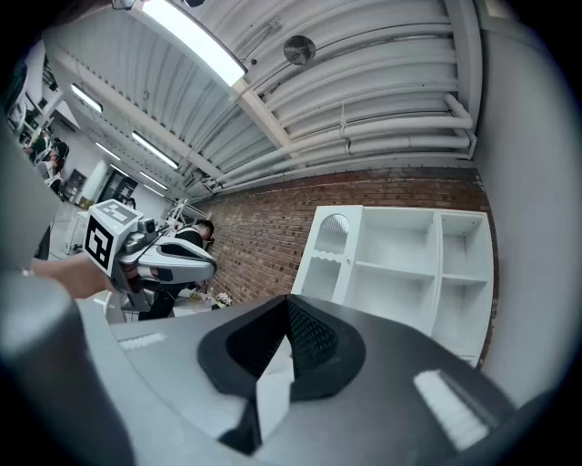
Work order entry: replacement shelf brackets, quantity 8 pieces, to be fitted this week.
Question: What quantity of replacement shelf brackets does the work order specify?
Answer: The work order specifies 8 pieces.

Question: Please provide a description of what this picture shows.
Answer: The picture is a wide-angle view from a gripper in a workshop-like room with a brick wall, an open white shelving unit, exposed ceiling pipes and bright strip lights, with another hand-held device and people visible on the left.

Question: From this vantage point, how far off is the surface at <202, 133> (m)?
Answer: About 1.84 metres

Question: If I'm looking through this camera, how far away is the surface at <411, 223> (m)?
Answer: About 0.68 metres

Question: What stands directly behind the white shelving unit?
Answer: The brick wall is behind the white shelving unit.

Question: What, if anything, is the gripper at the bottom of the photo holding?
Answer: Nothing is clearly visible in its grasp.

